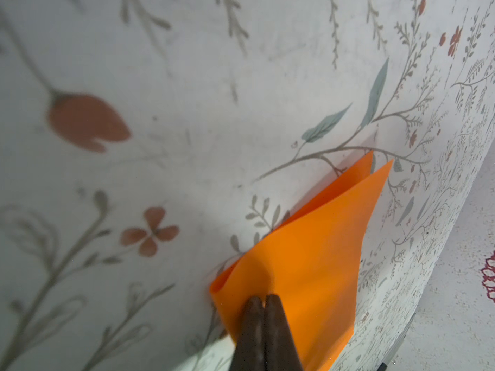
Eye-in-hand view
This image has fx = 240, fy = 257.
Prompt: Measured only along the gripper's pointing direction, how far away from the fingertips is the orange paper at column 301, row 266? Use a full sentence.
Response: Projected onto the approach axis, the distance from the fingertips to the orange paper at column 301, row 266 comes to 1.8 centimetres.

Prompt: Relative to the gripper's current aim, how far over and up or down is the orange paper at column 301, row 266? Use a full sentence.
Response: The gripper is lined up with the orange paper at column 301, row 266 once it moves 1.7 centimetres right and 0.4 centimetres up.

